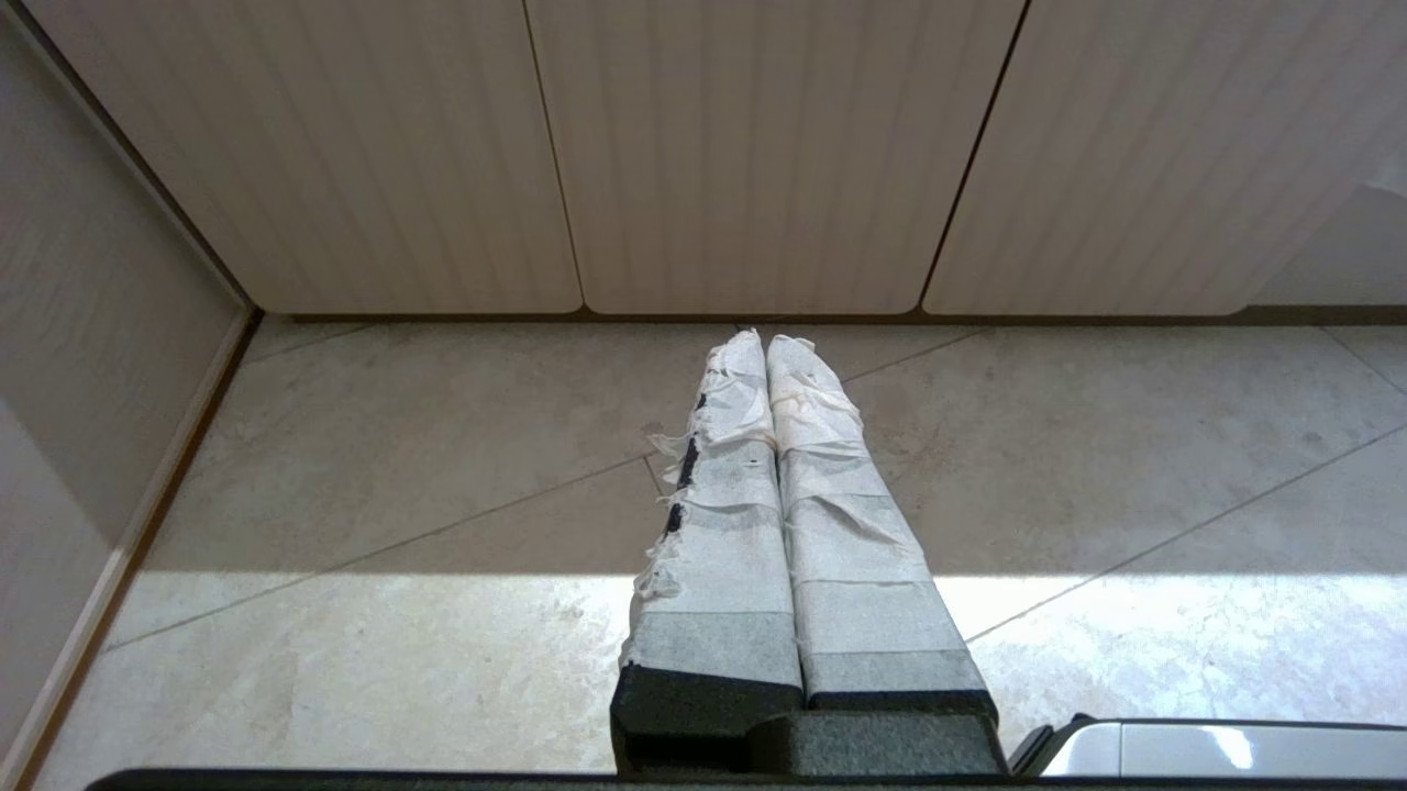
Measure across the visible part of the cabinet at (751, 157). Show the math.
Real size ≈ 42.5 cm
Endpoints: (556, 157), (967, 157)
Apparent size = 967 − 556 = 411 px
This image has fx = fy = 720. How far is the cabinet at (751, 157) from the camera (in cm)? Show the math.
Distance = focal length × real size ÷ apparent size = 720 × 42.5 ÷ 411 = 74.5 cm
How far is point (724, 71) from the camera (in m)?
0.658
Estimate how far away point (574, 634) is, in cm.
75.0
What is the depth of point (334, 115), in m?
0.696
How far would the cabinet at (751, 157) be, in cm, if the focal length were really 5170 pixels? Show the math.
Distance = focal length × real size ÷ apparent size = 5170 × 42.5 ÷ 411 = 534.6 cm
